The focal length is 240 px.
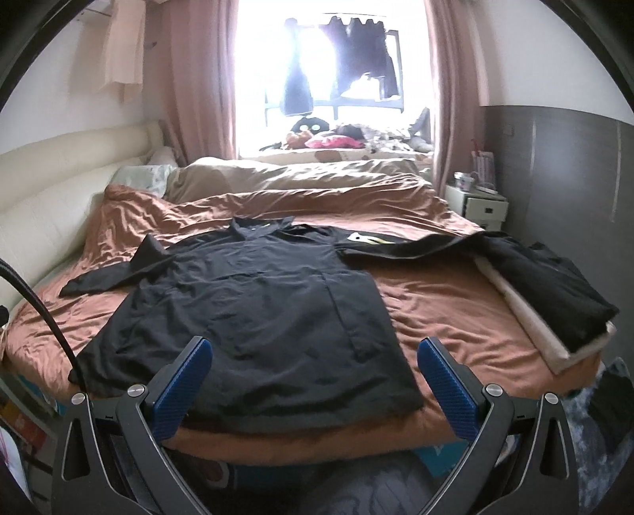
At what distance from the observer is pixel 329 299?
399mm

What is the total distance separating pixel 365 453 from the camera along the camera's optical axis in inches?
8.49

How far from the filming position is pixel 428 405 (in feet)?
0.760

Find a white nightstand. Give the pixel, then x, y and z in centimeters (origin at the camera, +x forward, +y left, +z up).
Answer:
(476, 202), at (129.9, -103.9, 41.6)

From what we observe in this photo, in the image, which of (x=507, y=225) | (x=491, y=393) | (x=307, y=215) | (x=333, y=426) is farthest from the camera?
(x=507, y=225)

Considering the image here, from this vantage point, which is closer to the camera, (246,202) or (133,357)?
(133,357)

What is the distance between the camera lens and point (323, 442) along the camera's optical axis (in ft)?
0.711

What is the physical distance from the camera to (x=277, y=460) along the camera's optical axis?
21.0 centimetres

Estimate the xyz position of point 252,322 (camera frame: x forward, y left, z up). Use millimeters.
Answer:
(365, 88, -80)

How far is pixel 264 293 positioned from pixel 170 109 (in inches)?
63.68

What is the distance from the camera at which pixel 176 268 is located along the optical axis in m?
0.586

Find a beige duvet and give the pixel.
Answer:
[301, 174]

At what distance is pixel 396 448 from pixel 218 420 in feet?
0.657

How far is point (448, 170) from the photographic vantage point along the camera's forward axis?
144.3 cm

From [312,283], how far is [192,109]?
1.582 metres

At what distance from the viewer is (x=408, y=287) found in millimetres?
438

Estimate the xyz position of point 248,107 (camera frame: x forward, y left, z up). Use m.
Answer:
(1.590, 0.474, 1.226)

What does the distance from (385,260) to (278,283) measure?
0.772 feet

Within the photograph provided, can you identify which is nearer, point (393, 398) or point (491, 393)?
point (491, 393)
